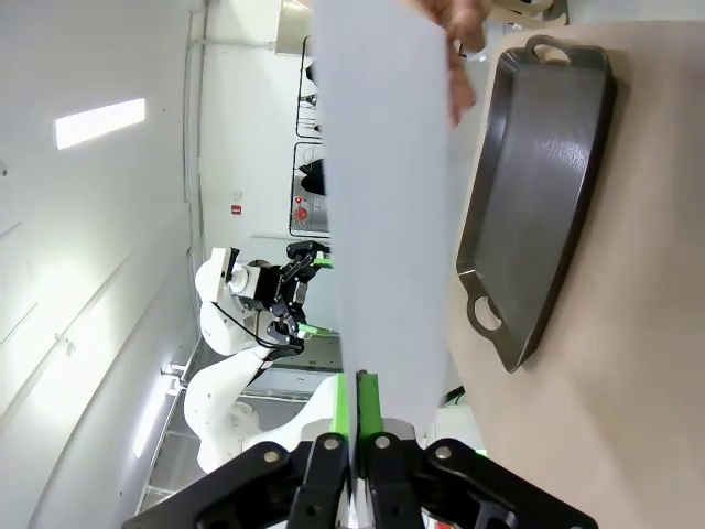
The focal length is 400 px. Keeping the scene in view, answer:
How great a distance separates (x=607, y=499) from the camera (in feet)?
0.89

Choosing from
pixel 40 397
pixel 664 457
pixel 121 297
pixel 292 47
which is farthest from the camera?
pixel 292 47

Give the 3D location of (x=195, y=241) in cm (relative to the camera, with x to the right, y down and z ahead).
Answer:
(-183.9, -38.5, 432.9)

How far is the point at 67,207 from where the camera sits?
79.55 inches

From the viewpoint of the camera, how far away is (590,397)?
33.2 cm

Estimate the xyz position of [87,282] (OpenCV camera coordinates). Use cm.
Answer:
(-185.7, 5.1, 232.7)

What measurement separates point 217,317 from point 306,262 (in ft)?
0.59

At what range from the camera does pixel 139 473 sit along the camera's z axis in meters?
2.79

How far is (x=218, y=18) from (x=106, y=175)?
6.628 ft

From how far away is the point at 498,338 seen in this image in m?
0.52

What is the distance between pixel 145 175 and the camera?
9.864 ft

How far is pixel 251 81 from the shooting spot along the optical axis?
11.506 ft

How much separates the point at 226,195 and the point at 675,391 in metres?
4.39

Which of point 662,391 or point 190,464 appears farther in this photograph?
point 190,464

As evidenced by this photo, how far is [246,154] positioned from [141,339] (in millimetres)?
2125

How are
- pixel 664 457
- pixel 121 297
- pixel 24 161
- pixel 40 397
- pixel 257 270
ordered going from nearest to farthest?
pixel 664 457 → pixel 257 270 → pixel 24 161 → pixel 40 397 → pixel 121 297

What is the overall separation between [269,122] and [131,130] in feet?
4.82

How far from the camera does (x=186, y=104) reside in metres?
3.46

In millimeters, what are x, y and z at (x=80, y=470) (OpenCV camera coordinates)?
(-1961, 1392, 2112)

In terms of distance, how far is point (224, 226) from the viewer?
4364 millimetres

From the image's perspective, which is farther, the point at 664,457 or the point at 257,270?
the point at 257,270

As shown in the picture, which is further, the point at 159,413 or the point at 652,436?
the point at 159,413

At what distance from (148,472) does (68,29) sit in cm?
342.4
